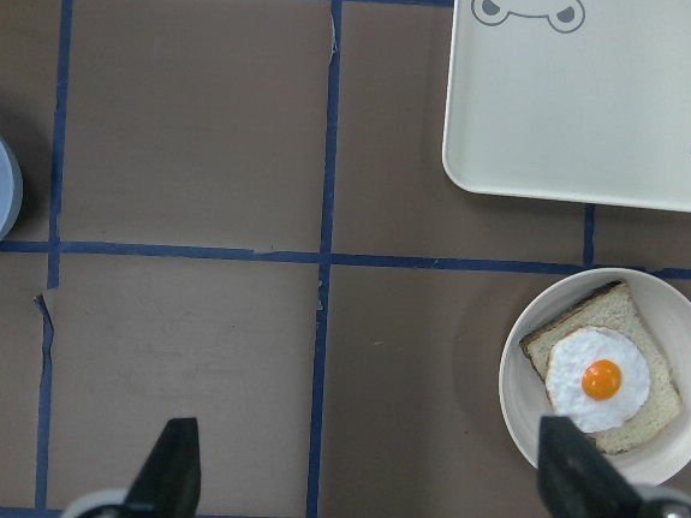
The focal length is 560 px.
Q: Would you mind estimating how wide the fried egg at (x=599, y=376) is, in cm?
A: Roughly 9.1 centimeters
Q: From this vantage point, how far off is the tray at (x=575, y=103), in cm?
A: Roughly 50.7 centimeters
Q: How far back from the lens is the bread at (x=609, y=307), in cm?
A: Roughly 48.7 centimeters
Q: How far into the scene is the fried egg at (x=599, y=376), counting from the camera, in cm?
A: Roughly 47.3 centimeters
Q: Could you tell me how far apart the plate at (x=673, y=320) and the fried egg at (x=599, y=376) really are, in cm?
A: Roughly 9.1 centimeters
